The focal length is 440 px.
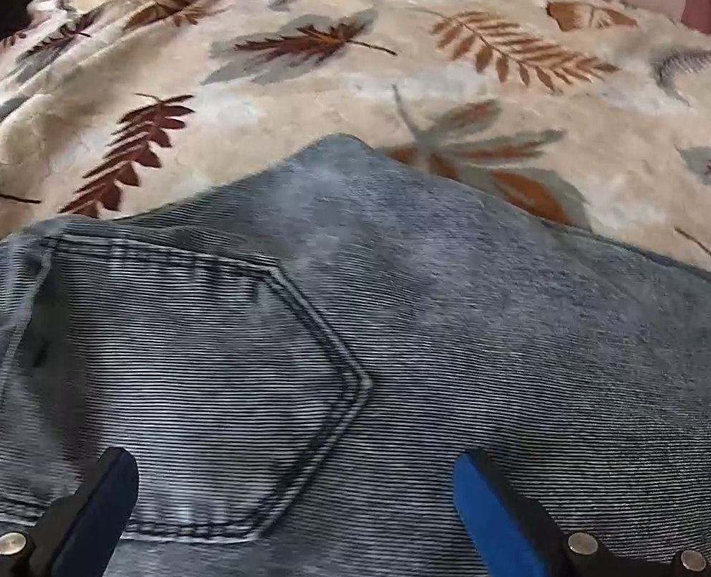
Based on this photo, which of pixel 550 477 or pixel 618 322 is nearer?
pixel 550 477

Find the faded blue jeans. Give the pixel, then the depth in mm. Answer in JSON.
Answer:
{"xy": [436, 358], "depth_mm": 144}

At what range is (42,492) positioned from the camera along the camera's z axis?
0.103 m

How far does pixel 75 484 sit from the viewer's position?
0.108m

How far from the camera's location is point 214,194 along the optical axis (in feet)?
0.648

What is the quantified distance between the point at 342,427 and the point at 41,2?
737mm

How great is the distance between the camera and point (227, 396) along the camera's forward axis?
131 millimetres

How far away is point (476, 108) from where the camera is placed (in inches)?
10.41

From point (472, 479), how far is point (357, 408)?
0.044m

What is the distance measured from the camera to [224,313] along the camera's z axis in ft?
0.490

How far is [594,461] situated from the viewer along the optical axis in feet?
0.411

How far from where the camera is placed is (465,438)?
0.127 m

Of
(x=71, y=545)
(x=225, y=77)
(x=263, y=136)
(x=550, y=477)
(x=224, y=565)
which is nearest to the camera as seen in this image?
(x=71, y=545)

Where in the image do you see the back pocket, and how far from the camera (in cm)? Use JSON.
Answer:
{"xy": [177, 385], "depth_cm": 13.2}

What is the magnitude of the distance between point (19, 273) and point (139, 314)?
0.063 metres

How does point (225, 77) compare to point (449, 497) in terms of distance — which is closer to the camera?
point (449, 497)

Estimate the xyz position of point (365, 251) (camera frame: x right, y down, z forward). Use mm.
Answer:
(4, -14, 169)

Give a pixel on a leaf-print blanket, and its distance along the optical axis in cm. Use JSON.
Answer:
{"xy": [364, 127], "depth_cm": 25.3}

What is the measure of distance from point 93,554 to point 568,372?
15.3cm

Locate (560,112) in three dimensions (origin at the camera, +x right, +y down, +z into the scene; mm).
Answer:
(144, -123, 264)
